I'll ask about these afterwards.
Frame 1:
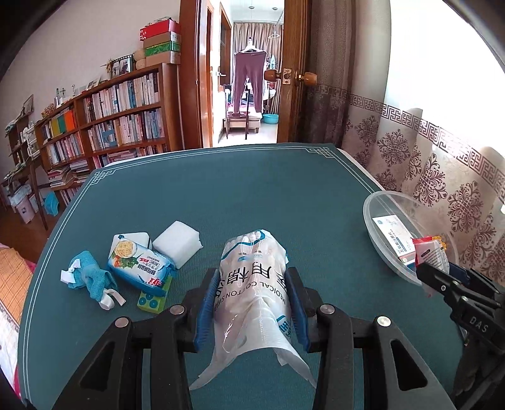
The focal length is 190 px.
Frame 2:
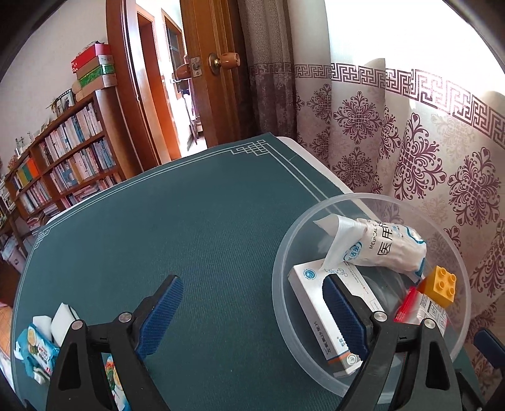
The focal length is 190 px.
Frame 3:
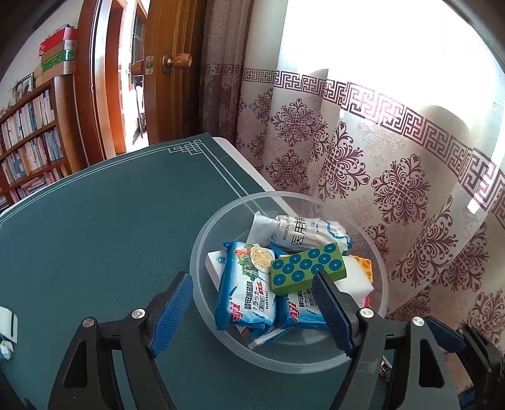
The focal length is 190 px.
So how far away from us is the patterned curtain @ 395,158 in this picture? 24.8 cm.
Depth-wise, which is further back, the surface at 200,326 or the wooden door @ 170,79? The wooden door @ 170,79.
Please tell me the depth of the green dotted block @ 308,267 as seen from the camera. 14.9 cm.
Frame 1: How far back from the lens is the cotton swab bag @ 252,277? 10.2 cm.
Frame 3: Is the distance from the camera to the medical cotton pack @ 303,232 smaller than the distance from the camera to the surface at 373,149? Yes.
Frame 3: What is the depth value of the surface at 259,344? 13.4 cm.
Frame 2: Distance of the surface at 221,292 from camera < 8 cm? No.
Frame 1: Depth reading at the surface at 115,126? 100.6 cm.
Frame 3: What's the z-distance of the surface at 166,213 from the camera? 26.5 cm.
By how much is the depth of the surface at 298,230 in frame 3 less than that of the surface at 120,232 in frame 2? 5.6 cm.
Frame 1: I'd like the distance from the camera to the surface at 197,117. 119.6 cm.
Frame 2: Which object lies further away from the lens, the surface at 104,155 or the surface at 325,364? The surface at 104,155.
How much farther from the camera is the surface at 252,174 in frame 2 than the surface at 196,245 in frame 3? 13.4 cm.
